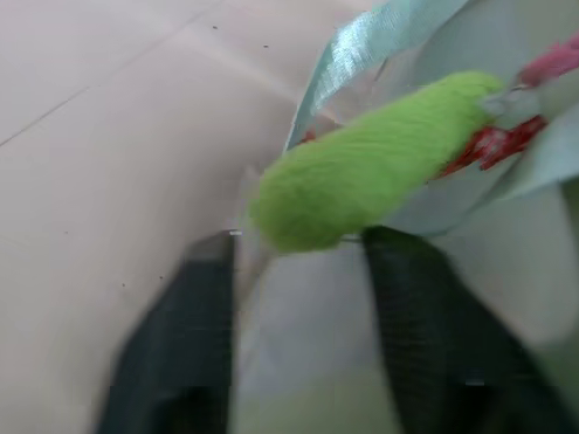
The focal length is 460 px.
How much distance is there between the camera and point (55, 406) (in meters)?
0.153

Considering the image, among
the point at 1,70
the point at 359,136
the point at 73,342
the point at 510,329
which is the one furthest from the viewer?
the point at 1,70

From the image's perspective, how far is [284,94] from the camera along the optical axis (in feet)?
1.061

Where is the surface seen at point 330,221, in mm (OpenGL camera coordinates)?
(8, -1, -87)

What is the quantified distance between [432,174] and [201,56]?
27.5cm

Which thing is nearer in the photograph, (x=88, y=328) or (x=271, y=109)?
(x=88, y=328)

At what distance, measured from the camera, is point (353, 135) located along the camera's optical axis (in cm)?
9.3

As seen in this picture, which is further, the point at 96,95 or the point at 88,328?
the point at 96,95

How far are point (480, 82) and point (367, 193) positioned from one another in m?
0.040

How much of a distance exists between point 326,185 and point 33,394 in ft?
0.448

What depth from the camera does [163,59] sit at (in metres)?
0.319

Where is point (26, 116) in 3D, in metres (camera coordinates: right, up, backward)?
(-0.147, 0.057, -0.247)

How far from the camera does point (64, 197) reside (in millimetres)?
216

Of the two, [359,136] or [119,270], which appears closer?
[359,136]

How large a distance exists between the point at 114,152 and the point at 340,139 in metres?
0.186

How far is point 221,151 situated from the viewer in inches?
10.46

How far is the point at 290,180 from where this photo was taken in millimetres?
87

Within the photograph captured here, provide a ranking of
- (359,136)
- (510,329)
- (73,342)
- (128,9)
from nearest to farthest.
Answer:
(510,329), (359,136), (73,342), (128,9)

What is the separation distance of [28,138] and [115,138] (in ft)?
0.147

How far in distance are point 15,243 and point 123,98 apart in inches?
4.79

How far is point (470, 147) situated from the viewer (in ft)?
0.328

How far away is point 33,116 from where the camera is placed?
0.248m

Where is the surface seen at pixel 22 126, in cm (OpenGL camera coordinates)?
(-14.6, 4.9, -24.1)
